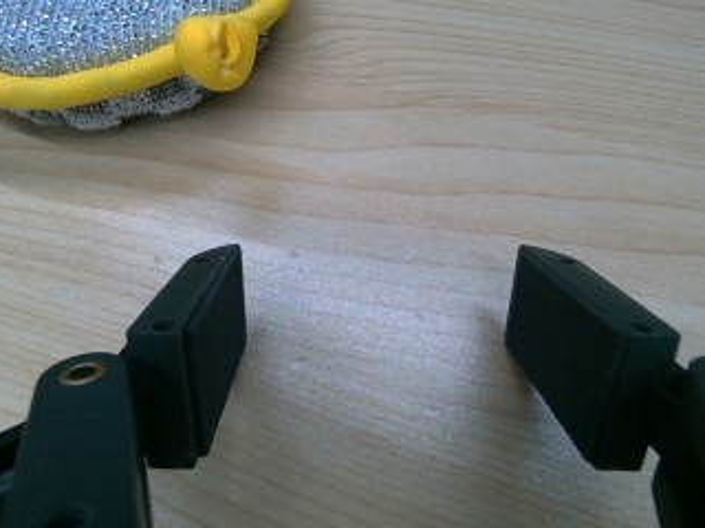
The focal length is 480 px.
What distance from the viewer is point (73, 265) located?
0.114 meters

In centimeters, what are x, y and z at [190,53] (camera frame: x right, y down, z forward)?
(-3.3, -4.3, 9.6)

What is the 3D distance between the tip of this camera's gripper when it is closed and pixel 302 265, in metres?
0.019

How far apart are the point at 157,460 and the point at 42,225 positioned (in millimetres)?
83

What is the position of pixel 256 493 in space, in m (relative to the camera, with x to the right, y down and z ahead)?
(-0.018, 0.044, 0.090)

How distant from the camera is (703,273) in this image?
118mm

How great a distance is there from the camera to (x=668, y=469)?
0.064 m

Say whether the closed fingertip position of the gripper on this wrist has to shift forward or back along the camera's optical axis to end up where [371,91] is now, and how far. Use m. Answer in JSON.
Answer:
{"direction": "forward", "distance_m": 0.033}

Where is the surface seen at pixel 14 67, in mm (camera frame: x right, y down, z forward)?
(-80, -47, 110)

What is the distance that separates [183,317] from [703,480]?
0.224 feet

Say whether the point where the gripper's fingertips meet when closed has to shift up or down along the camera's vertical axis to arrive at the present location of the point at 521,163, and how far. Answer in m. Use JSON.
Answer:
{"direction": "up", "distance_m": 0.036}

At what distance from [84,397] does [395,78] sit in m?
0.128

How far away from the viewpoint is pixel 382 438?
0.096 metres

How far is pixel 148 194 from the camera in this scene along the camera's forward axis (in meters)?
0.124

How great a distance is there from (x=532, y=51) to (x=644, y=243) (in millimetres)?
75

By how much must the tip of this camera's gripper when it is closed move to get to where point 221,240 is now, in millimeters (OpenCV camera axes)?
(-38, -14, 6)

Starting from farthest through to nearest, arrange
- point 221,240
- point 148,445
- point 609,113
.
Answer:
point 609,113 > point 221,240 > point 148,445

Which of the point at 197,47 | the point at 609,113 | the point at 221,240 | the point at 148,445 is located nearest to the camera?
the point at 148,445

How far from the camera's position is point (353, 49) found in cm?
15.6

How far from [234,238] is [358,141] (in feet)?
0.148

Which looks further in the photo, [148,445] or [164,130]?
[164,130]

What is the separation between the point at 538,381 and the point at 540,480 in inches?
0.90

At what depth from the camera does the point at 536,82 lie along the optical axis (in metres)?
0.150

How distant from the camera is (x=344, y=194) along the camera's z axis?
0.126 metres

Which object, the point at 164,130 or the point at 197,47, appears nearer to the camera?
the point at 197,47

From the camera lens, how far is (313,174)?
0.423 ft

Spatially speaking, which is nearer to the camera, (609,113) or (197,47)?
(197,47)
